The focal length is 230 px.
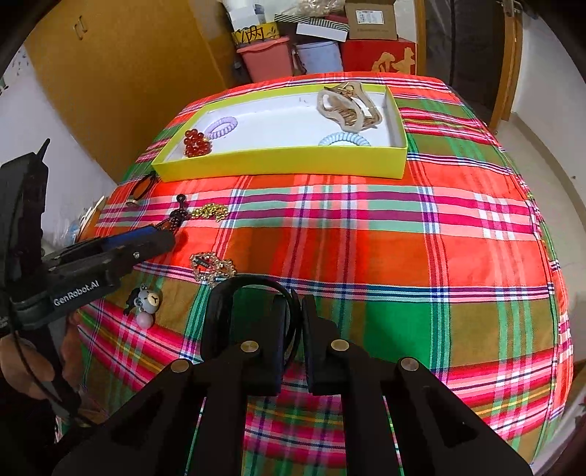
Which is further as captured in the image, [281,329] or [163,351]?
[163,351]

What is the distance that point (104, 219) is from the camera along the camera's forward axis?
0.857 ft

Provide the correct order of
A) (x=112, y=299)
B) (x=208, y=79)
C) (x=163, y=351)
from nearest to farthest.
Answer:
(x=163, y=351), (x=112, y=299), (x=208, y=79)

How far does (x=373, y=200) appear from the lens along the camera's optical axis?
168 mm

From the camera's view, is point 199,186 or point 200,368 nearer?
point 200,368

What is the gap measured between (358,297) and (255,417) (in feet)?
0.33

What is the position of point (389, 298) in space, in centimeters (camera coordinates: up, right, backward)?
(-3.3, 6.1, -13.0)

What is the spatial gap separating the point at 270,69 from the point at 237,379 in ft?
3.43

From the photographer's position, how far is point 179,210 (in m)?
0.20

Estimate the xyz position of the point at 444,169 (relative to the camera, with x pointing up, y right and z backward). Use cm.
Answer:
(7.2, 14.5, -16.9)

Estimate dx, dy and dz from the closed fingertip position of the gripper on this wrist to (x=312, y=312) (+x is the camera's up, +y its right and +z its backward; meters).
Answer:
(0.005, 0.009, 0.026)

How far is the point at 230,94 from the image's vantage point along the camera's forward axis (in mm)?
381

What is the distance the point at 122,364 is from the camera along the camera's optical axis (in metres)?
0.14

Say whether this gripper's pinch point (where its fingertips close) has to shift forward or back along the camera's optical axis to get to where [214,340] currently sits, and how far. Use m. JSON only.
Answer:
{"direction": "back", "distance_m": 0.018}

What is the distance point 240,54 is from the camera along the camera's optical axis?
68.3cm

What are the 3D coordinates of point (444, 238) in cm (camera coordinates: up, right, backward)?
(0.5, 11.2, -13.8)

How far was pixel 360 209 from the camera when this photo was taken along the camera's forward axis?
16.6 centimetres

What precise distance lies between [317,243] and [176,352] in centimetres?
13.4

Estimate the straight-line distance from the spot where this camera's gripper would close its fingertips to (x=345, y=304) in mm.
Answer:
33

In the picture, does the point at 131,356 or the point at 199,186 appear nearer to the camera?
the point at 131,356

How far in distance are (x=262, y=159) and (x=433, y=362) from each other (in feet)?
0.68

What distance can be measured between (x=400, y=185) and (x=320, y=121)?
0.441 feet

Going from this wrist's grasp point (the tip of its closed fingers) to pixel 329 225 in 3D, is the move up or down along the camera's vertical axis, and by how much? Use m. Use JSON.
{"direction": "up", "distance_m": 0.052}

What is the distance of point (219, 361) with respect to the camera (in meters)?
0.07

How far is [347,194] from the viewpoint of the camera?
6.92 inches

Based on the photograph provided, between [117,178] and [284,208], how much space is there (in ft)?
4.00

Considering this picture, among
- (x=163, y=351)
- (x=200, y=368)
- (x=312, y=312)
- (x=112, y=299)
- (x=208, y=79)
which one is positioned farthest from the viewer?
(x=208, y=79)
